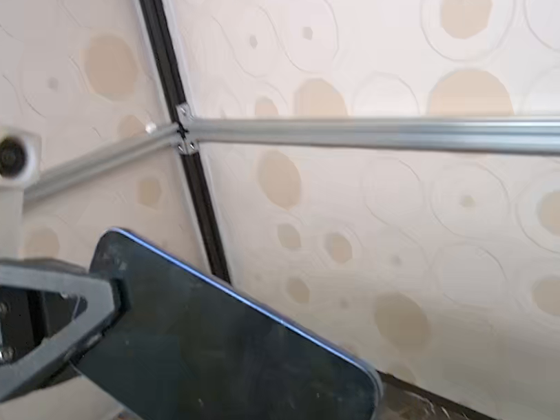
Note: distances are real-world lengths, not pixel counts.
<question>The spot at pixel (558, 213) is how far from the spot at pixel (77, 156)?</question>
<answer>The distance is about 726 mm.</answer>
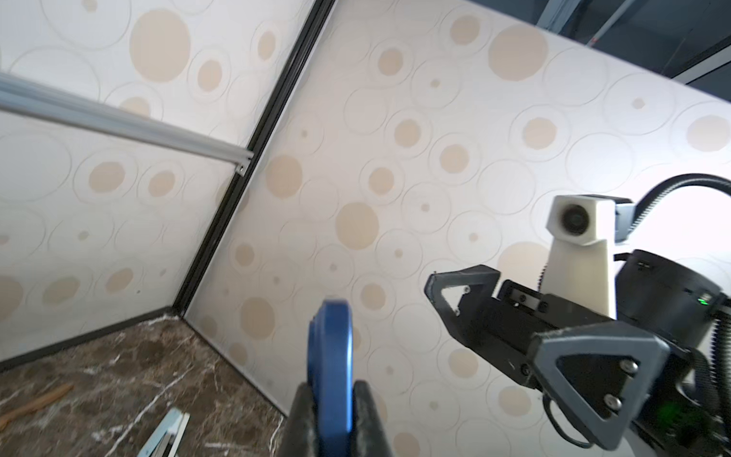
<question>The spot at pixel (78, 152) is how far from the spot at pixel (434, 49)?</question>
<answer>The distance is about 676 mm.</answer>
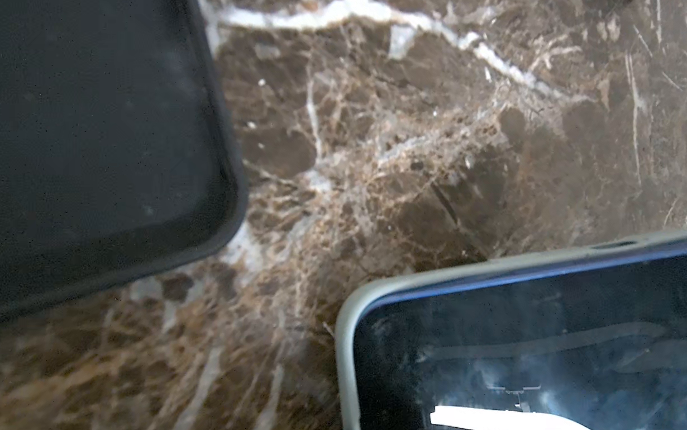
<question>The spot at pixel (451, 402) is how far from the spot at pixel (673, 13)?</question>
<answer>The distance is about 304 mm.</answer>
